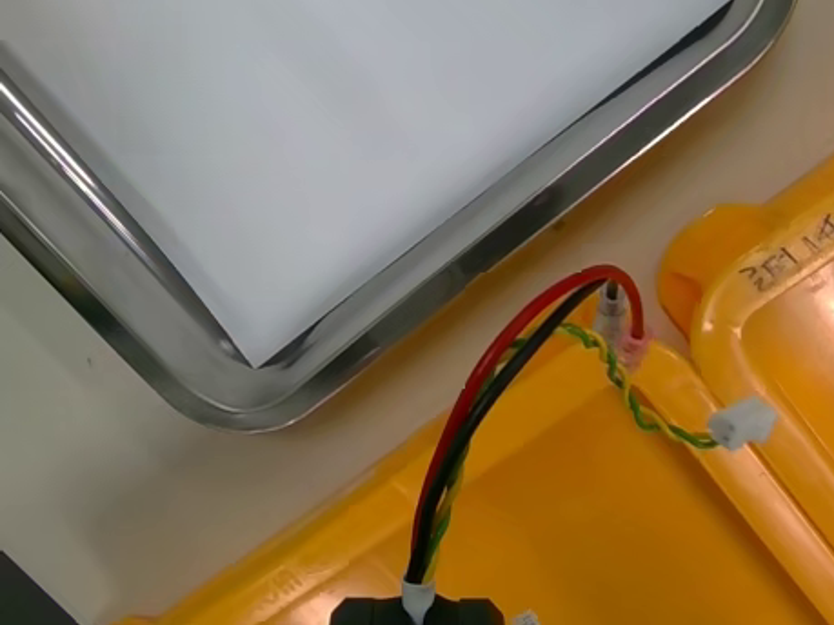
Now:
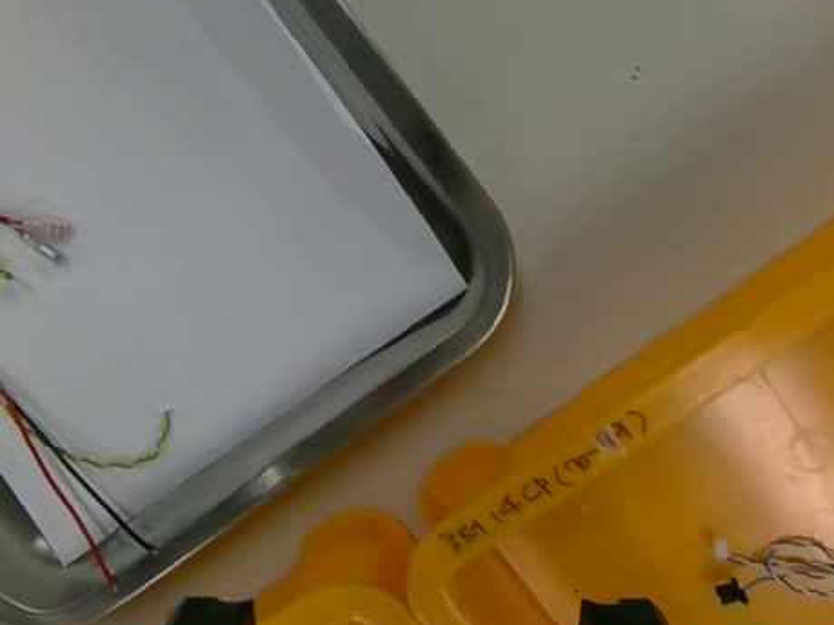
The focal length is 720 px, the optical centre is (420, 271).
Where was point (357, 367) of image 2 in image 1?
[590, 116]
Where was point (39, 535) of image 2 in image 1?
[224, 337]
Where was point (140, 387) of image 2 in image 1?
[334, 159]
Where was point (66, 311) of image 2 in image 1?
[247, 71]
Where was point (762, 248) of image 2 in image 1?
out of view
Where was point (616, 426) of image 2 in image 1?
out of view
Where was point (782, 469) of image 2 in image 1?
out of view
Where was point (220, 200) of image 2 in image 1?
out of view
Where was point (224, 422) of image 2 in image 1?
[431, 194]
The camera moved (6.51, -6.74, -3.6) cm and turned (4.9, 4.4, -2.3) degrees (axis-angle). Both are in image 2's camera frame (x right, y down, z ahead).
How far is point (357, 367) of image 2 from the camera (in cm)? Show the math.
Same point in image 1: (590, 116)
Lens distortion: small
Corrected for the turn = (590, 116) rotated by (-4.9, -4.4, 2.3) degrees = (535, 187)
Parallax in y = 187 - 367 = -180 px
Pixels from centre = 187 - 271 = -84 px
Depth = (focal length × move down - pixels from centre × move ahead) / parallax = (720 × (-6.74) - (-84) × (-3.6)) / (-180) = (-4852.8 - 302.4) / (-180) = -5155.2 / (-180) = 28.6 cm
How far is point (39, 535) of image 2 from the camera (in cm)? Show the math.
Same point in image 1: (224, 337)
Lens distortion: small
Corrected for the turn = (224, 337) rotated by (-4.9, -4.4, 2.3) degrees = (157, 393)
Parallax in y = 393 - 535 = -142 px
Pixels from centre = 393 - 271 = 122 px
Depth = (focal length × move down - pixels from centre × move ahead) / parallax = (720 × (-6.74) - 122 × (-3.6)) / (-142) = (-4852.8 - (-439.2)) / (-142) = -4413.6 / (-142) = 31.1 cm
